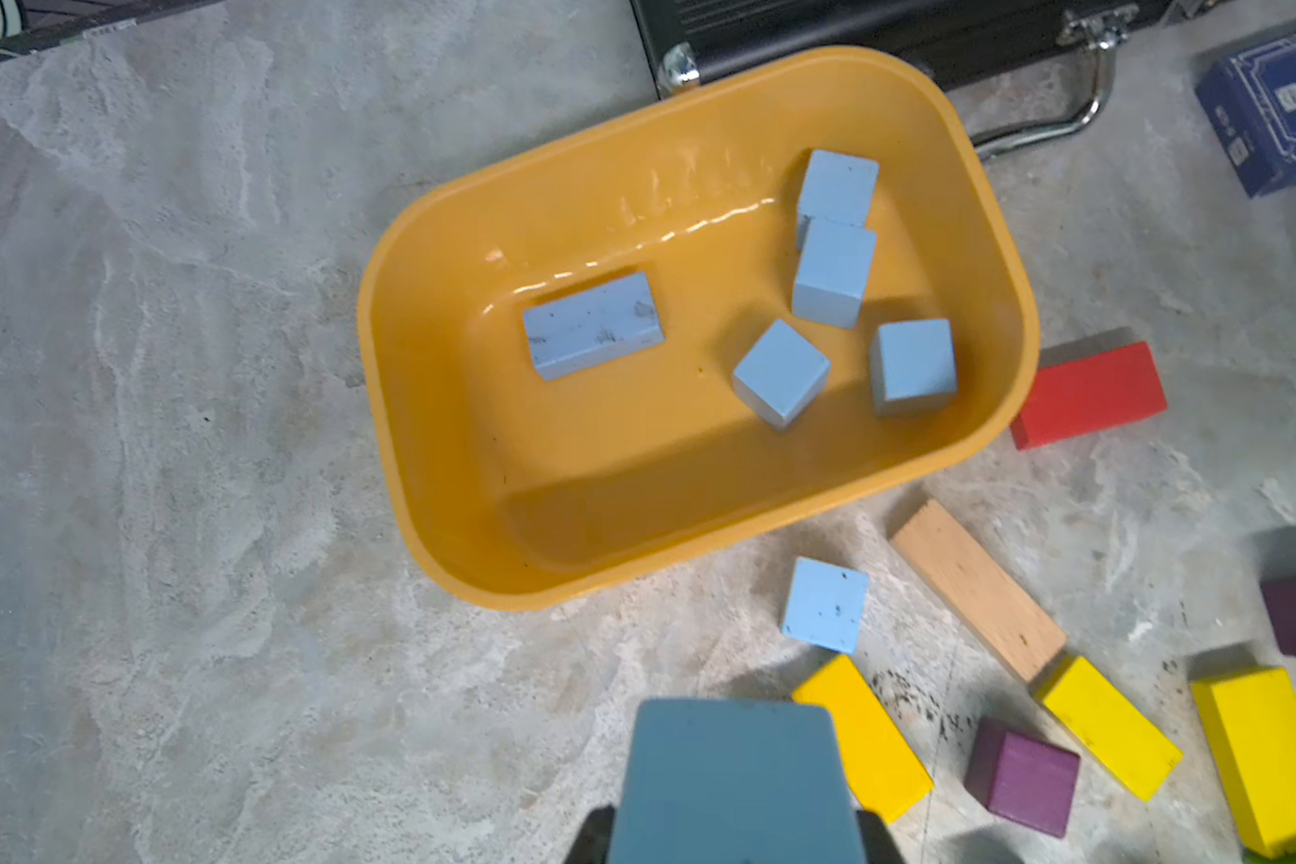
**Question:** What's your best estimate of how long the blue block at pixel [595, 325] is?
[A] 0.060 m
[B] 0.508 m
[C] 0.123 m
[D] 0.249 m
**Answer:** A

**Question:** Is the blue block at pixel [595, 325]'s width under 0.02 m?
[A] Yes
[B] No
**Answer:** B

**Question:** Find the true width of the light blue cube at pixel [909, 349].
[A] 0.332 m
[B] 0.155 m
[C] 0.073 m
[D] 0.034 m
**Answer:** D

